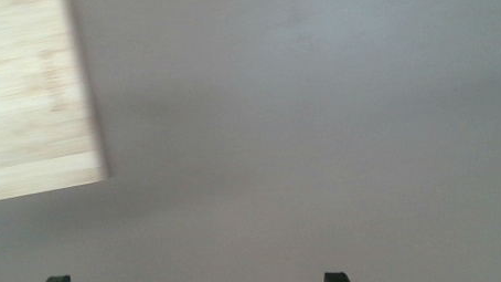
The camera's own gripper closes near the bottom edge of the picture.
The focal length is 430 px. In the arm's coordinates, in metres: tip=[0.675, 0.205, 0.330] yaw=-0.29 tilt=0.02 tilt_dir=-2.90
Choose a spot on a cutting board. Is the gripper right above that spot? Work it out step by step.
Cutting board: at (9, 108)
Spot straight below the gripper: (218, 141)
Offset right in the picture ≈ -0.228 m
Offset up in the picture ≈ 0.043 m
Picture right, in the arm's axes = (cos(yaw), sin(yaw)) = (cos(-0.29), sin(-0.29)) = (0.958, -0.286)
Picture up, in the arm's axes = (-sin(yaw), cos(yaw)) = (0.286, 0.958)
Move = offset right * picture right + offset up * picture up = -0.228 * (0.958, -0.286) + 0.043 * (0.286, 0.958) = (-0.206, 0.106) m
Goal = tip + move = (0.675, 0.205) + (-0.206, 0.106) = (0.469, 0.311) m
Length of the move = sqrt((-0.206)^2 + 0.106^2) = 0.232 m
Lined up (within 0.02 m)? 0.232 >= 0.02, so no
